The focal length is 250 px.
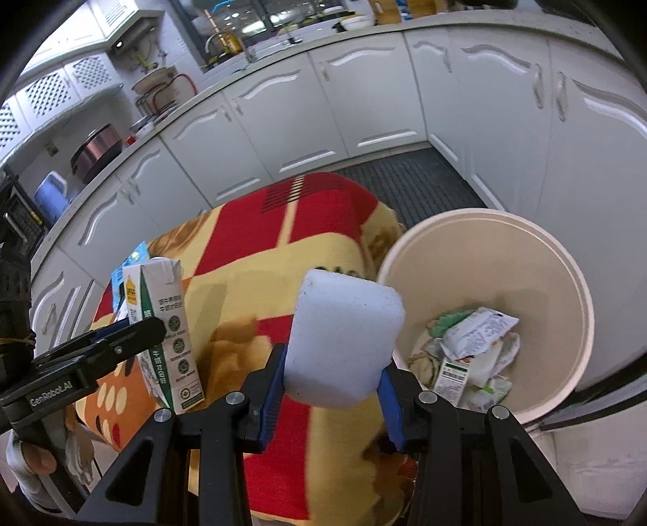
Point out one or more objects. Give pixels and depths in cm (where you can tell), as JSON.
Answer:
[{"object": "cream trash bin", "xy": [566, 283]}, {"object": "white foam block", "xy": [344, 340], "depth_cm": 9.0}]

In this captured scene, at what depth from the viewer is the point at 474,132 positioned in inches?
24.84

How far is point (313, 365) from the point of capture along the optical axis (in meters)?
0.10

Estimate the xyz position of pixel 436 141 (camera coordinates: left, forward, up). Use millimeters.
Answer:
(-564, 1014, 742)

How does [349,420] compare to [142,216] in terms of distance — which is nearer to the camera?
[349,420]

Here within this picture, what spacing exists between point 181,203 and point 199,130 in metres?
0.43

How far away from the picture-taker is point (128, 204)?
0.81m

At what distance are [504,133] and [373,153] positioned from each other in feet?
2.87

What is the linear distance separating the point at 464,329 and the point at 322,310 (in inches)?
14.38

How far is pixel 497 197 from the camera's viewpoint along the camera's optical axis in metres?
0.66

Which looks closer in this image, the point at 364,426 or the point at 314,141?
the point at 364,426

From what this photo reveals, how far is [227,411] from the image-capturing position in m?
0.07

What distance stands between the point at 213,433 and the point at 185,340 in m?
0.12

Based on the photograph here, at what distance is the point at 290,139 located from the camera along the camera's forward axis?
45.38 inches

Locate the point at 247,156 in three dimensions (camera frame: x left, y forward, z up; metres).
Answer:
(0.439, 1.213, 0.732)

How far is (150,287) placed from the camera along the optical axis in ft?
0.43

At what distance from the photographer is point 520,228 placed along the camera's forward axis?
249mm

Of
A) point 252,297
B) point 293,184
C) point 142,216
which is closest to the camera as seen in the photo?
point 252,297
